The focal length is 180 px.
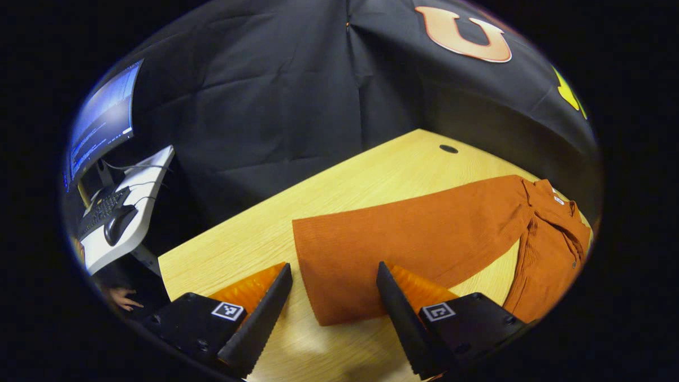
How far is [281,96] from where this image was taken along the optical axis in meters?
0.504

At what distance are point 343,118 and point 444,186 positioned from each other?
0.479 m

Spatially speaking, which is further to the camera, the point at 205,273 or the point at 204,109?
the point at 204,109

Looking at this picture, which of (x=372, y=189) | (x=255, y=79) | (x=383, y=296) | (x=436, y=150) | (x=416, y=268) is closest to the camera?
(x=383, y=296)

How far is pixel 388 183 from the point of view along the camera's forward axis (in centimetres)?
25.8

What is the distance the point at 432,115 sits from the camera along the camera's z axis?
1.672 feet

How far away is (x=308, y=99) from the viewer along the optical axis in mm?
536

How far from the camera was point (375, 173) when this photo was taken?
283 millimetres

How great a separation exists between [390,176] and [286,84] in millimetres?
505

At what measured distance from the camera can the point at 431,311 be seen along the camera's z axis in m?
0.061

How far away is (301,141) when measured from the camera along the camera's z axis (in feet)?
1.972

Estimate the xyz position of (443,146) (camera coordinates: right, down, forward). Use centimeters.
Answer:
(28.2, -13.9, 42.2)

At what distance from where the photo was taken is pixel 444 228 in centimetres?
17.9

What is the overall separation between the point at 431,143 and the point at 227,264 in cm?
52.0

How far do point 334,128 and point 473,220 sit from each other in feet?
1.821

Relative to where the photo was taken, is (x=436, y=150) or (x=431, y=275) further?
(x=436, y=150)

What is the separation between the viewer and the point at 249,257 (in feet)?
0.486

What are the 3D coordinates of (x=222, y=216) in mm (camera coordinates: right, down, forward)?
(-486, 115, 630)

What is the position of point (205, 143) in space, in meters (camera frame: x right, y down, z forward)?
(-0.467, -0.194, 0.486)

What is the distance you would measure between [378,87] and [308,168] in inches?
17.31

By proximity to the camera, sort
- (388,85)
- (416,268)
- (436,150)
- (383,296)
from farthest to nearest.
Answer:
1. (388,85)
2. (436,150)
3. (416,268)
4. (383,296)

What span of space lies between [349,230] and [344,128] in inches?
21.10

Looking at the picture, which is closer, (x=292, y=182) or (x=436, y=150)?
(x=436, y=150)
